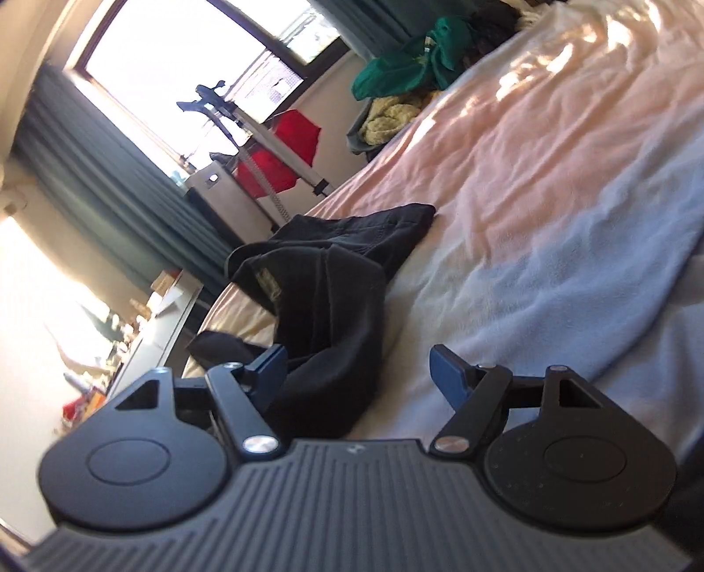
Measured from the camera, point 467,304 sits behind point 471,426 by 6.0 inches.
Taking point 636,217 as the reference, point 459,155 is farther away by 8.4 inches.
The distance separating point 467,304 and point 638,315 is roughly 4.7 inches.
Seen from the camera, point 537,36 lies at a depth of 14.0 inches.
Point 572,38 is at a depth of 11.9 inches.
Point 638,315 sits 4.4 inches from the camera.
